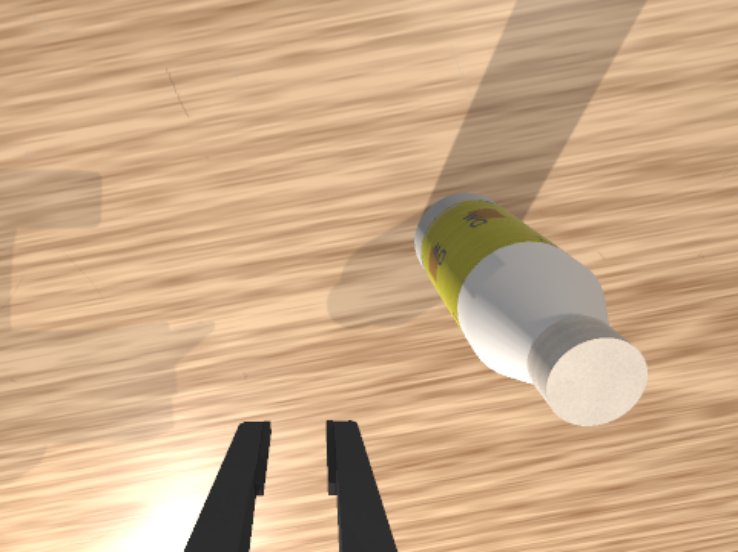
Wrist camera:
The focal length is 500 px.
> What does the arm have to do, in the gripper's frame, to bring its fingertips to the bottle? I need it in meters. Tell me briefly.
Shift 0.075 m right, 0.024 m up and 0.027 m forward.
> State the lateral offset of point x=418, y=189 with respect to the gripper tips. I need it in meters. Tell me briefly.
That's 0.058 m right.
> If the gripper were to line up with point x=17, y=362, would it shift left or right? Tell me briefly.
Should be left.
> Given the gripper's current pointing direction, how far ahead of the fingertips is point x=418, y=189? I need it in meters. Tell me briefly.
About 0.130 m, forward only.
